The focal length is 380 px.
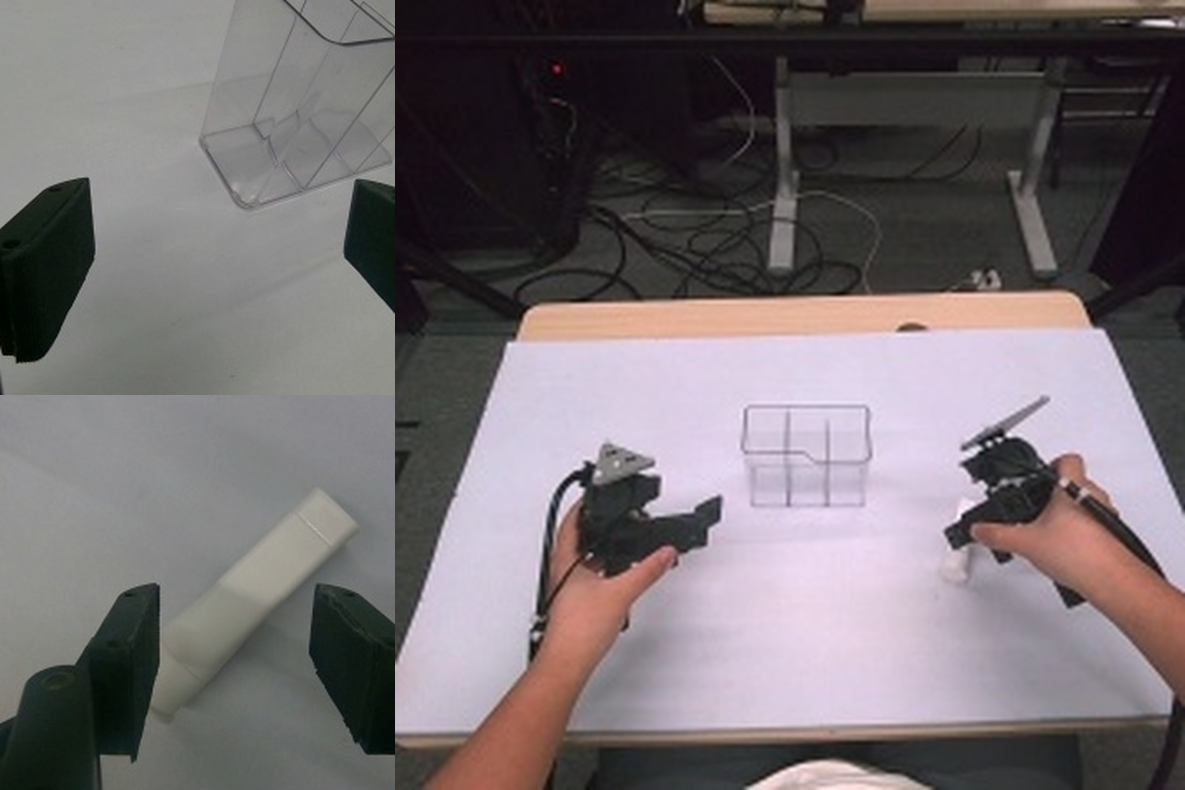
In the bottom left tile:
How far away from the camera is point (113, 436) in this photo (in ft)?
0.492

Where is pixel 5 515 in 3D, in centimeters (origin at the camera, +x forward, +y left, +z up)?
(15.5, 7.7, 3.1)

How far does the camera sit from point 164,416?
147mm

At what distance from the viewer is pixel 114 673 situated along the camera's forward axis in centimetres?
6.9

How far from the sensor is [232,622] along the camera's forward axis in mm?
119

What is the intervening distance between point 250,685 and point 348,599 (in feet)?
0.202

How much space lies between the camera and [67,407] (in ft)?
0.501

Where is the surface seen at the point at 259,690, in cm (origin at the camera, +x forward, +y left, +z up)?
(14.0, -2.3, -3.6)

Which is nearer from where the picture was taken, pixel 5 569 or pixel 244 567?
pixel 244 567

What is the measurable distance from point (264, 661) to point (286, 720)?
0.075 feet

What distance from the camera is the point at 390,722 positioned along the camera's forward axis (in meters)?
0.073

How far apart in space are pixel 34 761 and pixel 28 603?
0.114 meters

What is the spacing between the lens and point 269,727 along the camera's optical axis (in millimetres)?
139

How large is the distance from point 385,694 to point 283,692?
69 mm

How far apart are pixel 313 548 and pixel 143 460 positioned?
75mm

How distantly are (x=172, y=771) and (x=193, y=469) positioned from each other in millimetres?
114

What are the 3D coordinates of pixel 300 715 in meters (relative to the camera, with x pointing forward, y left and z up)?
(0.137, -0.037, -0.044)

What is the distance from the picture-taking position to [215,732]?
0.141m

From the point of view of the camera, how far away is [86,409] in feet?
0.498

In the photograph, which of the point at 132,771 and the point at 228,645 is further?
the point at 132,771
